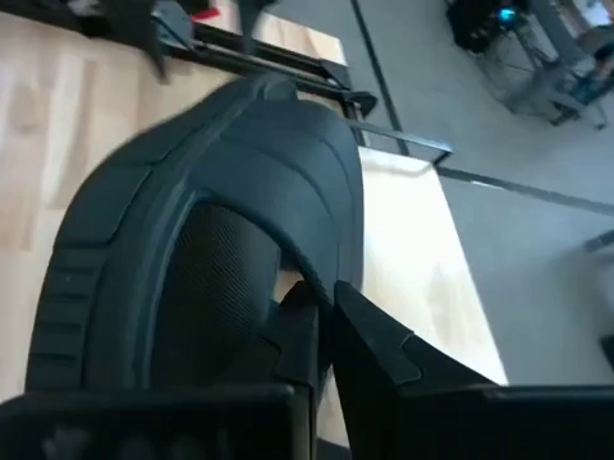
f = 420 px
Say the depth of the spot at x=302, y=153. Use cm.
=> Approximately 12.0 centimetres.
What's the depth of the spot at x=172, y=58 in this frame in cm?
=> Approximately 61.5 centimetres.
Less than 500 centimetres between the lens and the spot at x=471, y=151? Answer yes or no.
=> Yes.
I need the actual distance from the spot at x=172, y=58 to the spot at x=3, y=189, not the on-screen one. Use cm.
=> Approximately 31.4 centimetres.
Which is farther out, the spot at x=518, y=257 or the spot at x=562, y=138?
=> The spot at x=562, y=138.
